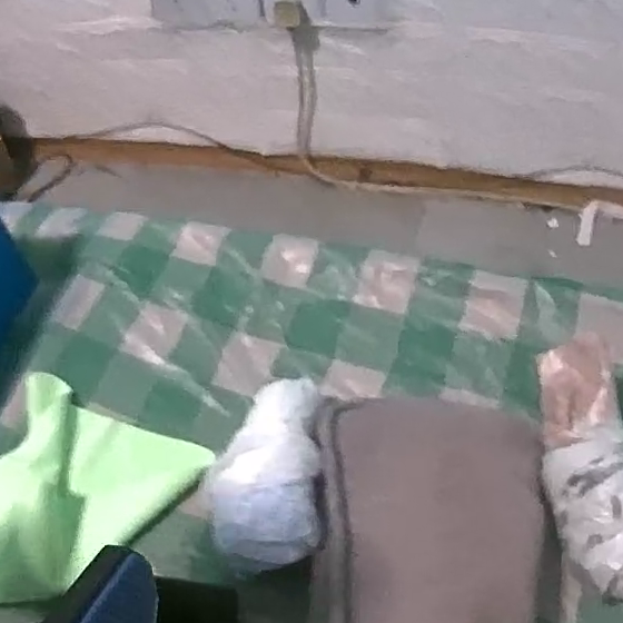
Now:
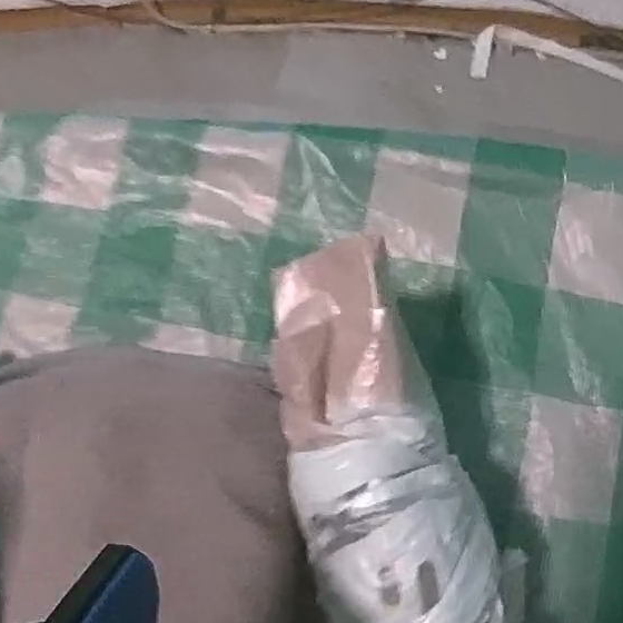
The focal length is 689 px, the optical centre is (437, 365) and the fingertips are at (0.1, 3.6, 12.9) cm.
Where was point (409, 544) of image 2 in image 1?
out of view
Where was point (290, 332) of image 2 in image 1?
[554, 384]
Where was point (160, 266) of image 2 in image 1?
[445, 353]
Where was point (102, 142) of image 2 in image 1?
[401, 271]
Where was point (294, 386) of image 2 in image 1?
[557, 411]
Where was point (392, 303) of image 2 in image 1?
[610, 371]
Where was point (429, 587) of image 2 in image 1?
out of view
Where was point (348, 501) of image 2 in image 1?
[592, 465]
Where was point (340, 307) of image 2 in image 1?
[581, 373]
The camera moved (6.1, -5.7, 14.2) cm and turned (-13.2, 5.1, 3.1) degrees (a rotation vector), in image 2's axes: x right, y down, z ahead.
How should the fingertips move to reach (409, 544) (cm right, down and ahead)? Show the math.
Same point in image 1: out of view, so can't triangulate
Estimated depth ≈ 14.5 cm
Right of the camera = (x - centre x) * depth / focal length = (409 - 437) * 14.5 / 689 = -0.6 cm
Down from the camera = (y - centre y) * depth / focal length = (544 - 365) * 14.5 / 689 = 3.8 cm
Offset = (right, down, depth) - fingertips = (-0.6, 3.8, 14.5) - (0.1, 3.6, 12.9) = (-0.7, 0.2, 1.6) cm
Between the fingers? maybe
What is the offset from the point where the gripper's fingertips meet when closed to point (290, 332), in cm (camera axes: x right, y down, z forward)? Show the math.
Same point in image 1: (554, 384)
Lens distortion: small
Without the rotation = (554, 384) rotated by (13.2, -5.1, -3.1) degrees = (490, 219)
Parallax in x = 490 - 290 = 200 px
Pixels from centre = 490 - 437 = 53 px
Depth = (focal length * move right - pixels from centre * move ahead) / parallax = (689 * 6.1 - 53 * 14.2) / 200 = (4202.9 - 752.6) / 200 = 3450.3 / 200 = 17.3 cm
Right of the camera = (x - centre x) * depth / focal length = (290 - 437) * 17.3 / 689 = -3.7 cm
Down from the camera = (y - centre y) * depth / focal length = (332 - 365) * 17.3 / 689 = -0.8 cm
Offset = (right, down, depth) - fingertips = (-3.7, -0.8, 17.3) - (0.1, 3.6, 12.9) = (-3.8, -4.4, 4.4) cm
Between the fingers? no
